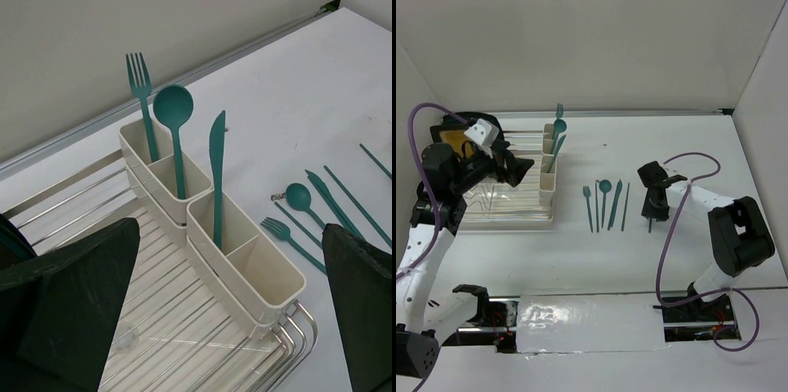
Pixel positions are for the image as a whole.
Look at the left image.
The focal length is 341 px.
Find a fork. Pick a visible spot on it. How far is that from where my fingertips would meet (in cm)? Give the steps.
Where the fingertips would meet: at (228, 228), depth ≈ 14.9 cm
Fork: at (144, 92), depth ≈ 38.0 cm
Ahead = object depth − fingertip depth = 38.0 − 14.9 = 23.1 cm
Right of the fingertips ≈ -10.4 cm
Down from the fingertips ≈ -12.6 cm
Straight-line distance = √(ahead² + right² + down²) = √(23.1² + (-10.4)² + (-12.6)²) = 28.3 cm
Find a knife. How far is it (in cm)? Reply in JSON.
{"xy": [217, 171], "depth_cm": 32.6}
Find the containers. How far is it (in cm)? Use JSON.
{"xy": [250, 256], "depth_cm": 33.7}
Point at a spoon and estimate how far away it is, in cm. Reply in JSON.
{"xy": [173, 110], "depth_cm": 35.1}
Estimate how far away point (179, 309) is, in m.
0.430
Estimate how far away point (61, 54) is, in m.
0.530
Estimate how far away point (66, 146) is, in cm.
59.7
